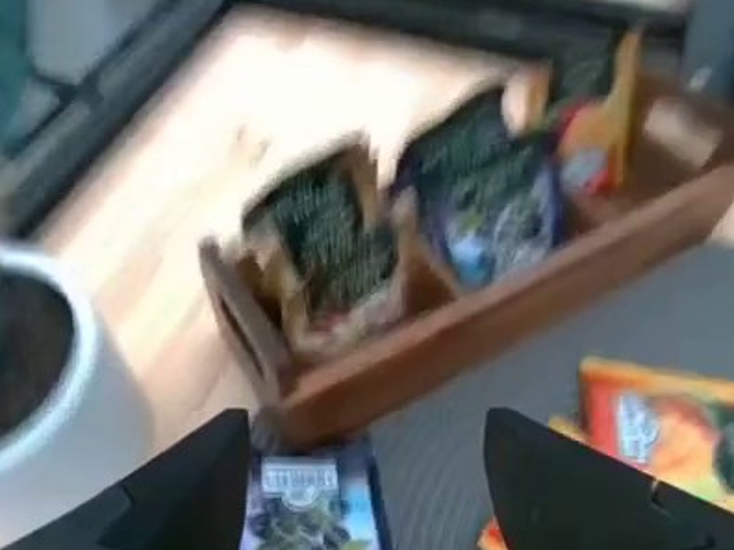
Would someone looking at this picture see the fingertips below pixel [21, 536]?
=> No.
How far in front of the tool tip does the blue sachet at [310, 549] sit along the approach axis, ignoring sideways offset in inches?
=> Approximately 3.5 inches.
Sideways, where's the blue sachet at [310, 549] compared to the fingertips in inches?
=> Maybe 0.5 inches left.
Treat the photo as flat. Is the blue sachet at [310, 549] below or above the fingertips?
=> In the photo, the blue sachet at [310, 549] is below the fingertips.
